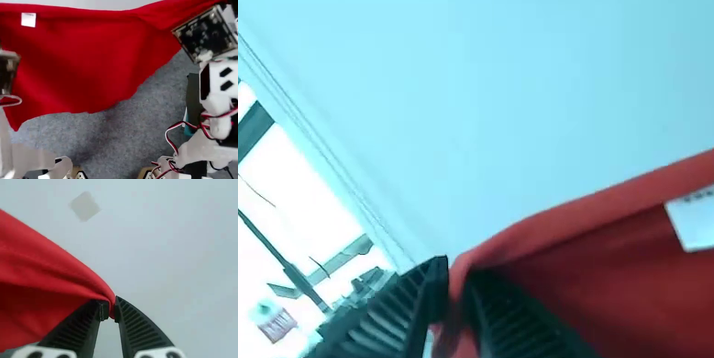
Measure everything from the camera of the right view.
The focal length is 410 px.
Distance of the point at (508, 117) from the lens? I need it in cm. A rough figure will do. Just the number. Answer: 50
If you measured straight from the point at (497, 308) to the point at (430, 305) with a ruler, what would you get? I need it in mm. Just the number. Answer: 21
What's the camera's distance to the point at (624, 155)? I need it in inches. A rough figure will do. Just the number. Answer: 19
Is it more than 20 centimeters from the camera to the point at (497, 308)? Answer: no
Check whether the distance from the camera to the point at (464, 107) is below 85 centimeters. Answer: yes
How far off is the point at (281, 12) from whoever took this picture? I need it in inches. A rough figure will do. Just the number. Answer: 21
